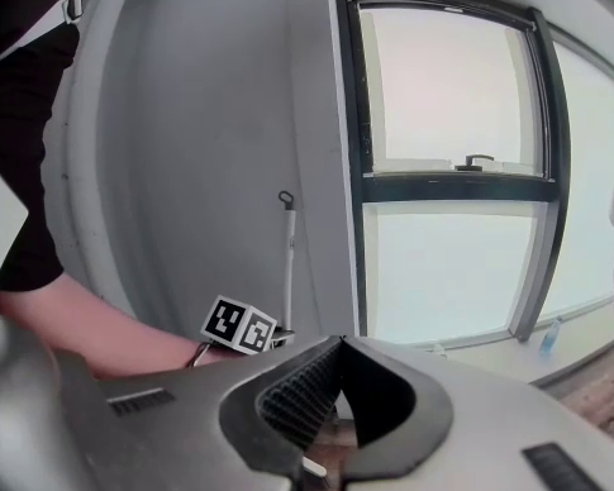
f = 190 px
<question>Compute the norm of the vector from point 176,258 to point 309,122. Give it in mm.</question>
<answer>~568 mm.</answer>
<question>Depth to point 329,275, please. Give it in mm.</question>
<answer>~440 mm.</answer>
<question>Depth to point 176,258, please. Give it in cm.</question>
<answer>~58.9 cm.</answer>
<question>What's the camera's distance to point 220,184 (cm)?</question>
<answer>~45.9 cm.</answer>
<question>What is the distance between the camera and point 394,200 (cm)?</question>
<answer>~61.1 cm.</answer>
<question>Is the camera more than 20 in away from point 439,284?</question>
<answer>Yes.</answer>
